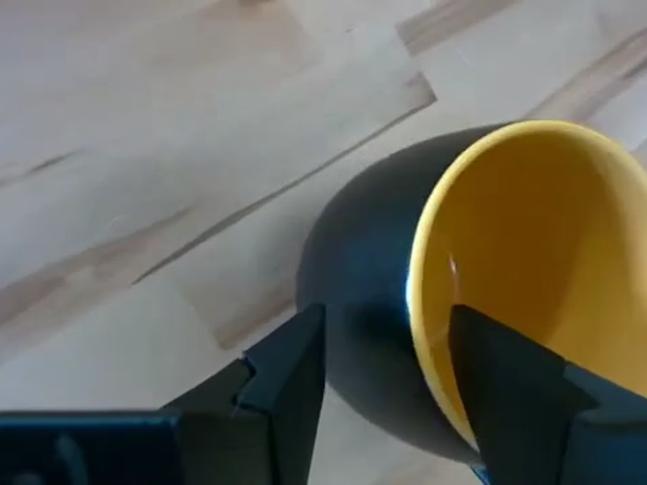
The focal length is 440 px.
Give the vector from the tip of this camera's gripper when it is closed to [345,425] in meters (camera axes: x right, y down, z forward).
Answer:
(-0.007, 0.062, 0.086)

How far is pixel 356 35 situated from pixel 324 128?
0.170 ft

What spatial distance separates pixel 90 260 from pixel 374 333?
126mm

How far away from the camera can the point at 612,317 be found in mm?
130

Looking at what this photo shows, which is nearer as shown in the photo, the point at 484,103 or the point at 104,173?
the point at 104,173

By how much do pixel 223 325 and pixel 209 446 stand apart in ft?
0.489

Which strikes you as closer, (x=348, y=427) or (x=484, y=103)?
(x=348, y=427)

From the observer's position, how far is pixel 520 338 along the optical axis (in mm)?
82

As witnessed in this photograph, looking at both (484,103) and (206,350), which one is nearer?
(206,350)

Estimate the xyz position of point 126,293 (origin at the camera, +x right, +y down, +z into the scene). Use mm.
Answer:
(-78, 20, 177)

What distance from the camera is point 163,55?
0.620 feet

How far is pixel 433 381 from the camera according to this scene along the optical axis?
0.089 m

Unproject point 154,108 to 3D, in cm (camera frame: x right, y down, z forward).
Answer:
(-7.0, -5.6, 18.6)

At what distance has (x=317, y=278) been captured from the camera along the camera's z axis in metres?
0.129

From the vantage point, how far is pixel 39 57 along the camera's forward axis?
0.579ft

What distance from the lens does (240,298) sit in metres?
0.188

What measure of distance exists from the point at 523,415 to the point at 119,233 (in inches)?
6.33

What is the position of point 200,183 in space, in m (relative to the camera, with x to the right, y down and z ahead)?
(-0.052, -0.025, 0.188)

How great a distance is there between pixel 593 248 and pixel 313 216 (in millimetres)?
113

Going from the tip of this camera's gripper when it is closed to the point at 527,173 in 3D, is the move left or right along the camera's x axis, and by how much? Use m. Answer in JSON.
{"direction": "right", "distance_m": 0.047}

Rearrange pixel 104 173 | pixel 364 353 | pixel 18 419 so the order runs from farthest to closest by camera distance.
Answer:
1. pixel 104 173
2. pixel 364 353
3. pixel 18 419

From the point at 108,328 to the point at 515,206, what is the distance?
0.159m

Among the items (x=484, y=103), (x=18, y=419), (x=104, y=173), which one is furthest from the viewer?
(x=484, y=103)

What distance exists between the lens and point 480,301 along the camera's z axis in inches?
6.66

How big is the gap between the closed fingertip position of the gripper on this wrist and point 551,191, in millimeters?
70

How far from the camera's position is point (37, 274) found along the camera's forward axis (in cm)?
16.9

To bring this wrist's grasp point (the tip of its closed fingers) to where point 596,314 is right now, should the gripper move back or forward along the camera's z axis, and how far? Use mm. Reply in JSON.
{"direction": "forward", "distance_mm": 25}
